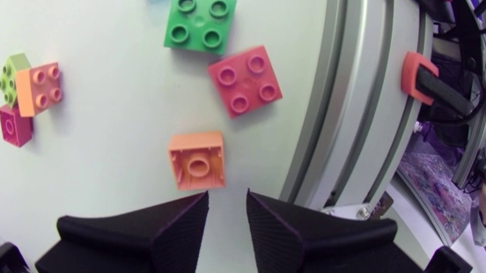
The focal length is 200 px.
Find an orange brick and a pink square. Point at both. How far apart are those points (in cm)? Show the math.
Orange brick: at (197, 160), depth ~ 12.1 cm
Pink square: at (246, 79), depth ~ 9.8 cm
Offset in the image plane ~ 5.1 cm
Depth offset = 12.1 - 9.8 = 2.3 cm
Distance = sqrt(offset in the image plane**2 + depth offset**2) = sqrt(5.1**2 + 2.3**2) = 5.6 cm
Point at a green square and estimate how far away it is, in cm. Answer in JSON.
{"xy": [202, 21], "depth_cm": 8.3}
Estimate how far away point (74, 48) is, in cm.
9.5
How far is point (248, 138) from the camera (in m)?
0.14
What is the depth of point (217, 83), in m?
0.10
